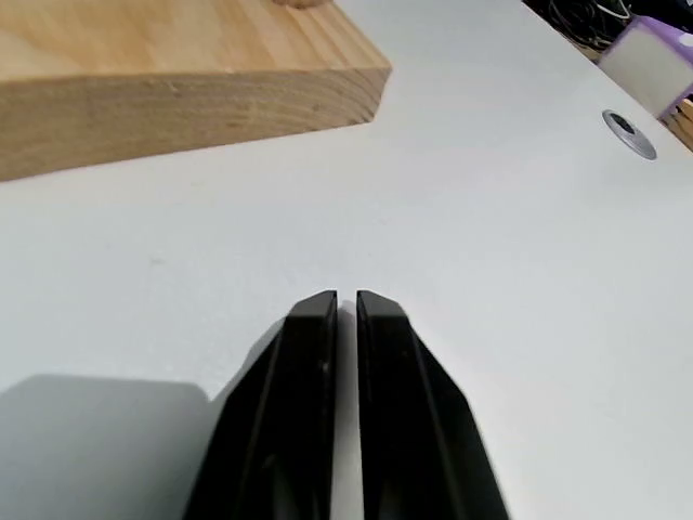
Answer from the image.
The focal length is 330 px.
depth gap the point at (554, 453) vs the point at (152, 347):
2.5 cm.
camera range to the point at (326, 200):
12.5 cm.
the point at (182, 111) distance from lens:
10.1 cm.
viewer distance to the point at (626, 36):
36.3 cm.
